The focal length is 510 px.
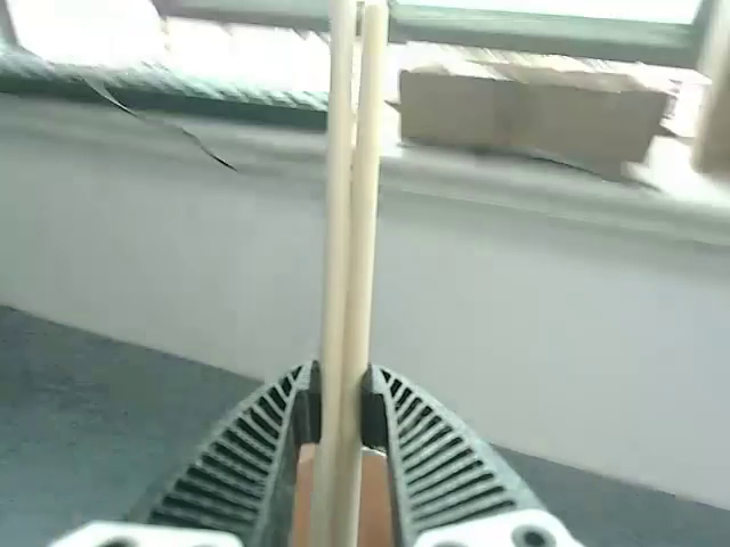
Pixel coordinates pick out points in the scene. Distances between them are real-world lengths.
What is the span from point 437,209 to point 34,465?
0.418 metres

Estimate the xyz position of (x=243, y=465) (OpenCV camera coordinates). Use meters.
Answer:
(-0.024, 0.034, 0.091)

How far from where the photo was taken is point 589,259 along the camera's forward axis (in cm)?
38.5

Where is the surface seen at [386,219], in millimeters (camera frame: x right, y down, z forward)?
(6, -45, 423)

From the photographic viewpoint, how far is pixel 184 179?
468 millimetres

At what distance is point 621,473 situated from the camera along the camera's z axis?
0.460 m

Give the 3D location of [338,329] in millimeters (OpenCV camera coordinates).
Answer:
(-10, 13, 122)

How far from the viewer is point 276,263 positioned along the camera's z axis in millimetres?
484

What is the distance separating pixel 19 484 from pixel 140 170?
0.957 feet

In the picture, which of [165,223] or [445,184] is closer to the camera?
[445,184]

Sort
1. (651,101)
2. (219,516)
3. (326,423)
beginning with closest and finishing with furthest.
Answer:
1. (219,516)
2. (326,423)
3. (651,101)

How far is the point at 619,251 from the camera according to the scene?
1.230 feet

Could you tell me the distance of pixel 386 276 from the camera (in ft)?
1.479

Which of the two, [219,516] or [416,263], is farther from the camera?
[416,263]

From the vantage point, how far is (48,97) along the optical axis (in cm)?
46.7

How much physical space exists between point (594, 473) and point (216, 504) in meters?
0.461

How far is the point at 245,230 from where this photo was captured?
0.475 m

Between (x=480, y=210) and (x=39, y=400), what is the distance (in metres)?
0.481

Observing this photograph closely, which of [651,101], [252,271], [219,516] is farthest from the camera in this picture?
[252,271]

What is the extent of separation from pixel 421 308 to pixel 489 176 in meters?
0.143

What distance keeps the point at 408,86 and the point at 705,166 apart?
0.223 meters

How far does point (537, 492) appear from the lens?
1.452 ft

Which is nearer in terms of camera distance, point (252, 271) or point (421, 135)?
point (421, 135)
